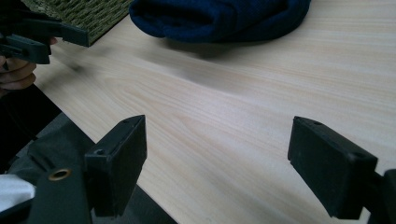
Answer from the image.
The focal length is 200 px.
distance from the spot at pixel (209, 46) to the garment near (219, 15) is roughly 7.5 cm
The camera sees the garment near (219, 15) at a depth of 16.7 cm.
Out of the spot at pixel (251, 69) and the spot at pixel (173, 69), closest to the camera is the spot at pixel (251, 69).
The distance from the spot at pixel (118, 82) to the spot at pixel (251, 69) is 17.5 cm.
